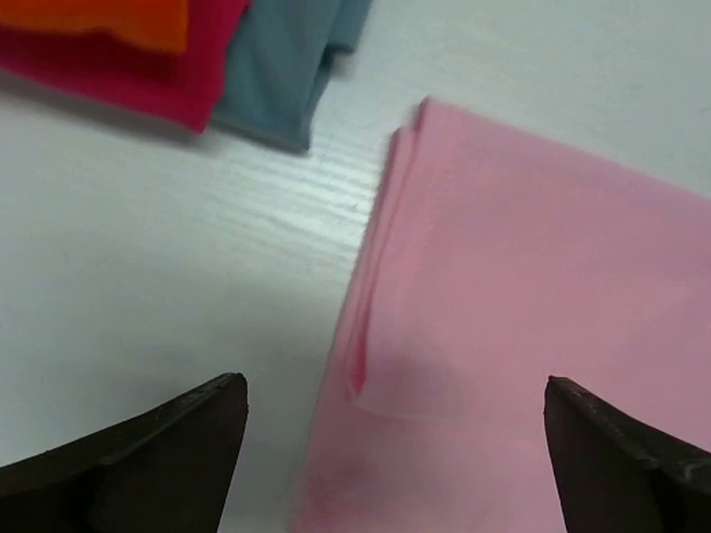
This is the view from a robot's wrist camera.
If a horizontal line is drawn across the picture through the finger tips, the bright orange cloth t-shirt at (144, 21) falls above it.
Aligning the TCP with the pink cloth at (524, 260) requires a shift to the right.
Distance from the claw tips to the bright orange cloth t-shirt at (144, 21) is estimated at 112 millimeters.
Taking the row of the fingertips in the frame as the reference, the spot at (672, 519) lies below it.
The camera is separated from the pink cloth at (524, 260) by 238 millimeters.
